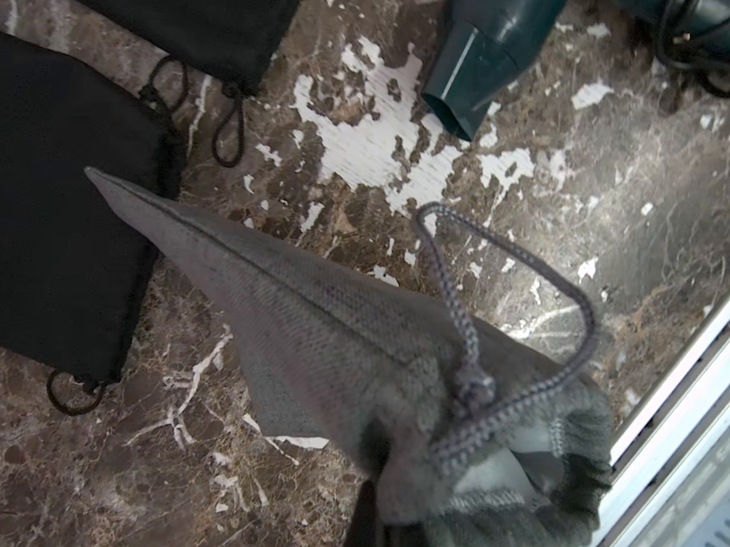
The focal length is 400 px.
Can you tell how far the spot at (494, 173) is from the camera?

11 inches or so.

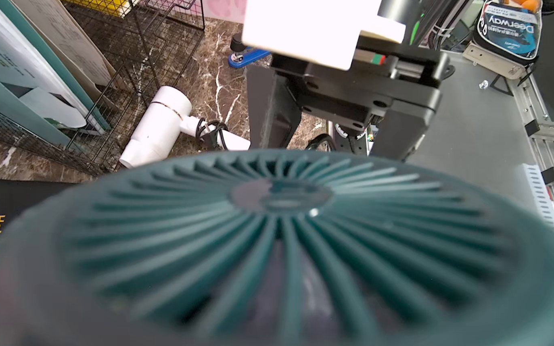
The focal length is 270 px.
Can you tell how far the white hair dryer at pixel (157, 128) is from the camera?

18 inches or so.

